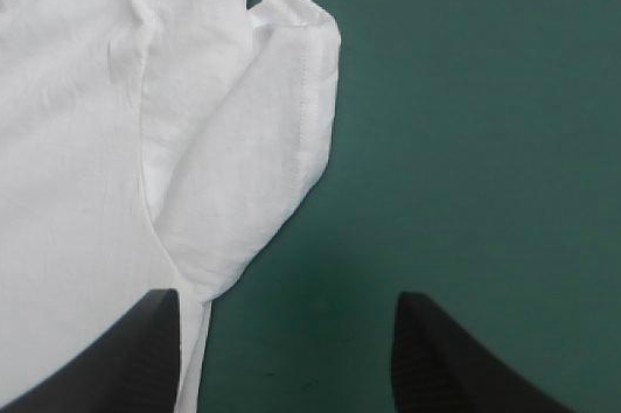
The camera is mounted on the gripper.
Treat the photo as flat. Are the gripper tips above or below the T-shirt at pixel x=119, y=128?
below
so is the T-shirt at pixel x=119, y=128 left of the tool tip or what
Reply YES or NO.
YES
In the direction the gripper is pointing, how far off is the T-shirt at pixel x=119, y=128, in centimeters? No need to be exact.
20
